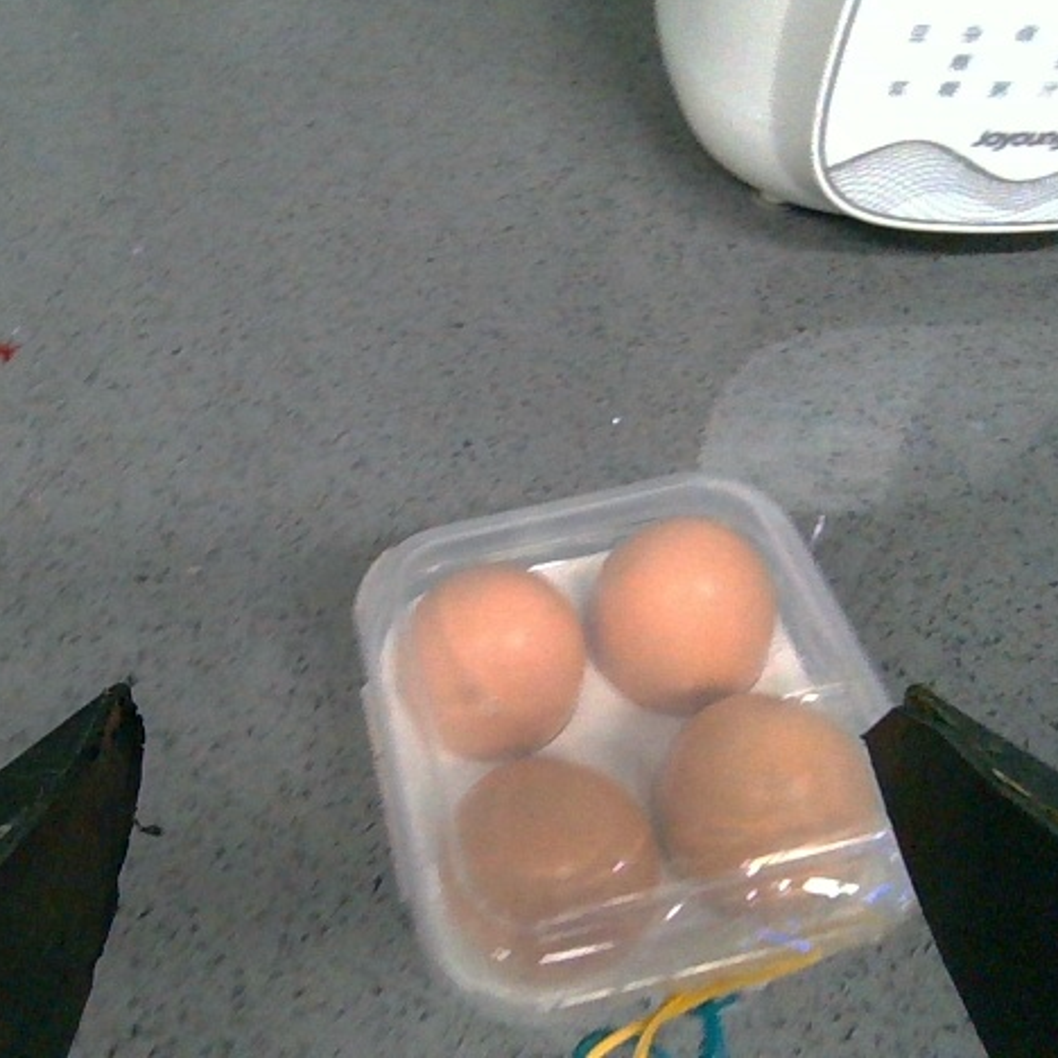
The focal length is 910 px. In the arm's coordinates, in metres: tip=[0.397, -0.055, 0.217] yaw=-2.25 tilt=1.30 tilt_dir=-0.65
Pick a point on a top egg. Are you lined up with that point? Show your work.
Top egg: pixel (683, 611)
Going straight down, the gripper lands at: (498, 988)
Offset right in the picture ≈ 0.042 m
Offset up in the picture ≈ 0.067 m
Picture right, in the arm's axes = (cos(yaw), sin(yaw)) = (cos(-2.25), sin(-2.25)) = (-0.628, -0.778)
Picture up, in the arm's axes = (-sin(yaw), cos(yaw)) = (0.778, -0.628)
Move = offset right × picture right + offset up × picture up = 0.042 × (-0.628, -0.778) + 0.067 × (0.778, -0.628) = (0.026, -0.075) m
Target = tip + move = (0.397, -0.055) + (0.026, -0.075) = (0.423, -0.130) m
Distance to move = √(0.026² + (-0.075)²) = 0.079 m
Lined up (within 0.02 m)? 0.079 ≥ 0.02, so no
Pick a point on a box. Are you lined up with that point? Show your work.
Box: pixel (679, 932)
Going straight down, the gripper lands at: (498, 988)
Offset right in the picture ≈ 0.034 m
Offset up in the picture ≈ 0.008 m
Picture right, in the arm's axes = (cos(yaw), sin(yaw)) = (cos(-2.25), sin(-2.25)) = (-0.628, -0.778)
Picture up, in the arm's axes = (-sin(yaw), cos(yaw)) = (0.778, -0.628)
Move = offset right × picture right + offset up × picture up = 0.034 × (-0.628, -0.778) + 0.008 × (0.778, -0.628) = (-0.015, -0.031) m
Target = tip + move = (0.397, -0.055) + (-0.015, -0.031) = (0.382, -0.086) m
Distance to move = √((-0.015)² + (-0.031)²) = 0.034 m
Lined up (within 0.02 m)? 0.034 ≥ 0.02, so no
